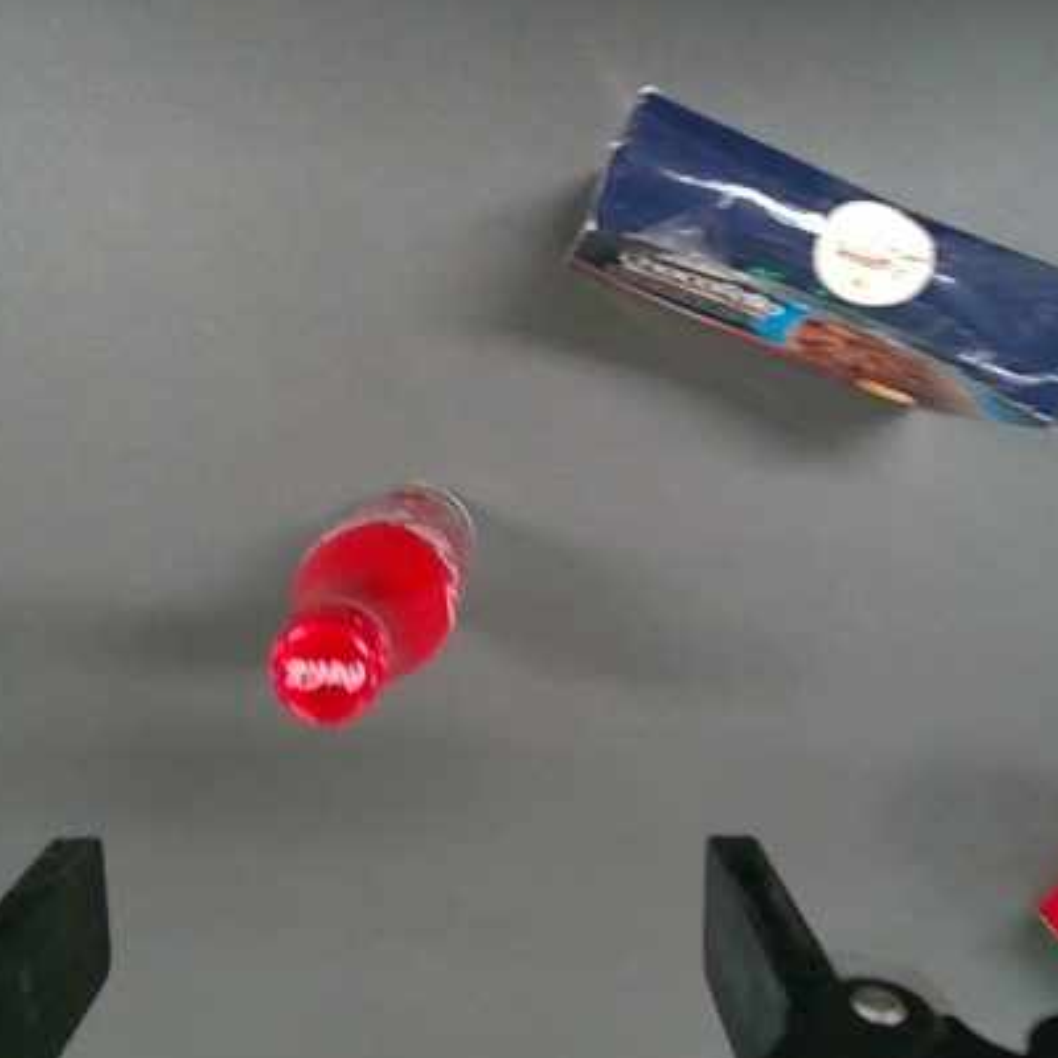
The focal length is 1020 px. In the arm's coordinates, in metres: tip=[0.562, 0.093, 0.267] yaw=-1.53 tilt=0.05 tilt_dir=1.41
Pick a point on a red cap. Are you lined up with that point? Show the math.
Red cap: pixel (331, 651)
Spot straight below the gripper: (456, 609)
Offset right in the picture ≈ -0.027 m
Offset up in the picture ≈ 0.006 m (measured parallel to the ground, though from here the point appears below the landing spot)
Picture right, in the arm's axes = (cos(yaw), sin(yaw)) = (cos(-1.53), sin(-1.53)) = (0.041, -0.999)
Picture up, in the arm's axes = (-sin(yaw), cos(yaw)) = (0.999, 0.041)
Move = offset right × picture right + offset up × picture up = -0.027 × (0.041, -0.999) + 0.006 × (0.999, 0.041) = (0.005, 0.027) m
Goal = tip + move = (0.562, 0.093) + (0.005, 0.027) = (0.567, 0.120) m
Distance to move = √(0.005² + 0.027²) = 0.027 m
Lined up (within 0.02 m)? 0.027 ≥ 0.02, so no
